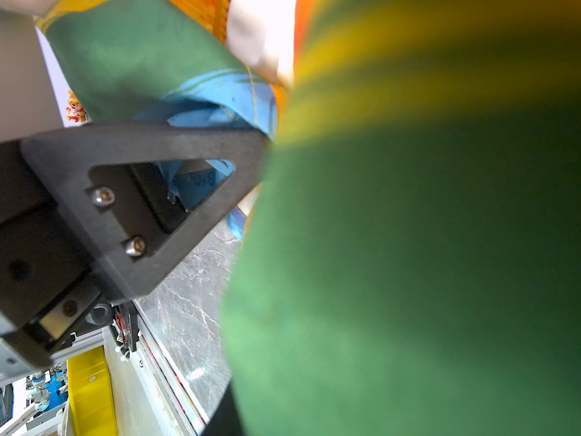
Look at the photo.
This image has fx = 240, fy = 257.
By how much does the camera's distance to point (224, 248) exceed its distance to point (314, 387)? 7.6 cm.
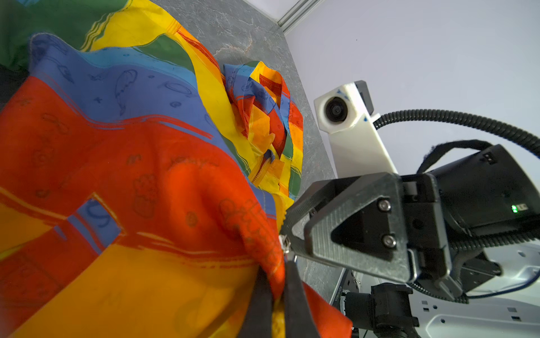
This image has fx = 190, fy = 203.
By how much does the camera's distance to point (378, 301) exceed its distance to point (276, 276)? 28.5 cm.
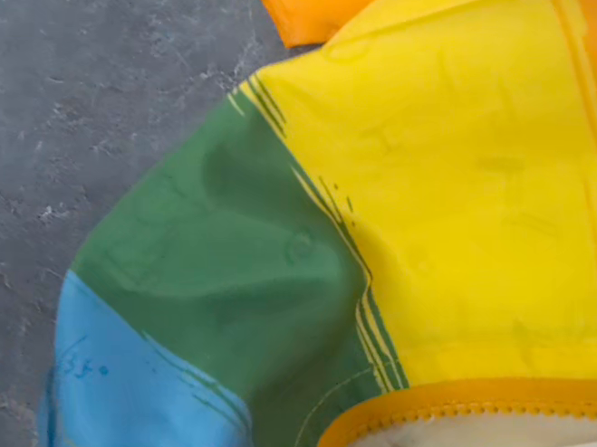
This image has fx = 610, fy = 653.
By how much does the camera's distance to point (200, 61) exceed its distance to point (453, 107)? 9.8 cm.
